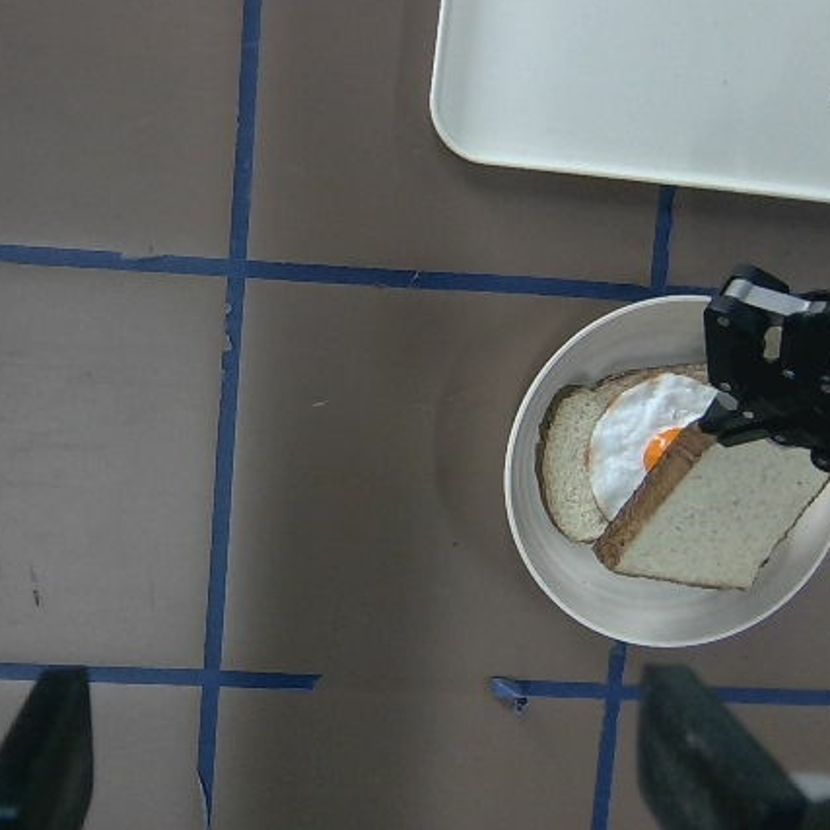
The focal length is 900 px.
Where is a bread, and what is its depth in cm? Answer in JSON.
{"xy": [716, 508], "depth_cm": 45.6}
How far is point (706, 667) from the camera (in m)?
0.542
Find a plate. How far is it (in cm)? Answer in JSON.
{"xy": [656, 333], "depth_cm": 50.7}
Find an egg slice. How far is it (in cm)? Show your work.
Location: (646, 416)
Opposite edges: (591, 483), (683, 378)
Span in pixels = √((683 - 591)² + (483 - 378)²) = 140 px
Real span ≈ 7.7 cm
Depth = focal length × real span / span in pixels = 900 × 7.7 / 140 = 49.5 cm
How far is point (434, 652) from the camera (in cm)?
53.1
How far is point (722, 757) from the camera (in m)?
0.118
